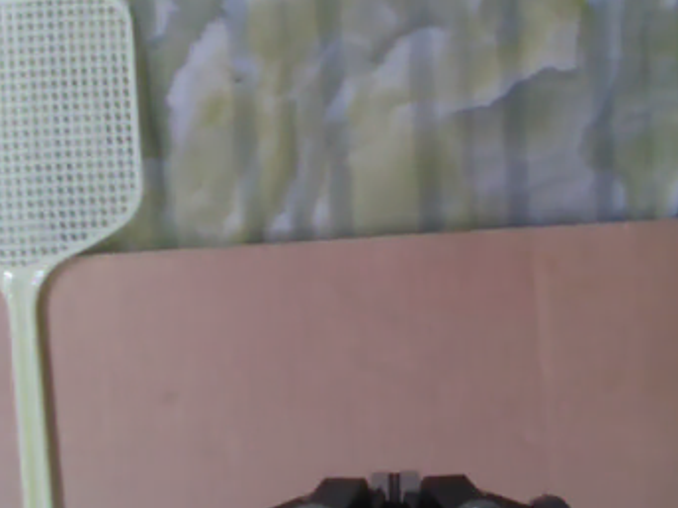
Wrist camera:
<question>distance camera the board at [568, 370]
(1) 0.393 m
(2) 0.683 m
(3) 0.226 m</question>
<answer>(1)</answer>
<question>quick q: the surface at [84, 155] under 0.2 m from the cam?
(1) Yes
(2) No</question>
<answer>(2)</answer>
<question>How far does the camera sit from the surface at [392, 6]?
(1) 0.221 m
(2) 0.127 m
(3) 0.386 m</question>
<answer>(3)</answer>
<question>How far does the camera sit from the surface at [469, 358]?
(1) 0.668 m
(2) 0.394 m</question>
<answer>(2)</answer>
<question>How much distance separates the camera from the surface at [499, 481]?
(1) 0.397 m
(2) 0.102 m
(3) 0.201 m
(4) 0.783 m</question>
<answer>(1)</answer>
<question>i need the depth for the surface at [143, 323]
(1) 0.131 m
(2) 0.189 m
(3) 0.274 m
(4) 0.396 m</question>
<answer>(4)</answer>
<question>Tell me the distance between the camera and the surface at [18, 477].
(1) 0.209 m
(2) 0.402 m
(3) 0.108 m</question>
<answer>(2)</answer>
